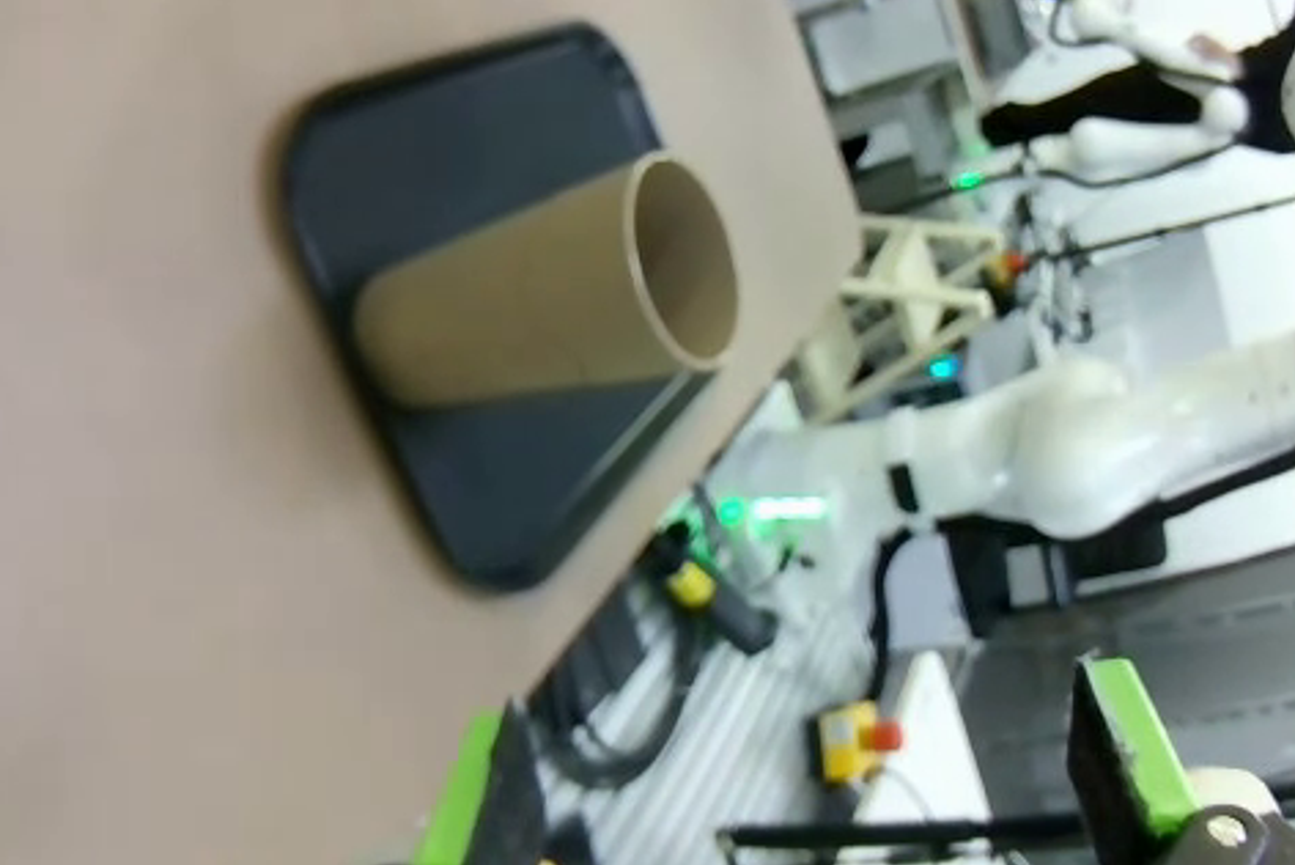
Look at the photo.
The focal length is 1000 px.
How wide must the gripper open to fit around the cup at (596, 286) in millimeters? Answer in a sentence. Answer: That'd be about 72 mm.
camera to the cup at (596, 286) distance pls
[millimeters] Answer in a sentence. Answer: It's 355 mm away.
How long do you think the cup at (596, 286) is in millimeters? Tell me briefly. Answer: around 169 mm
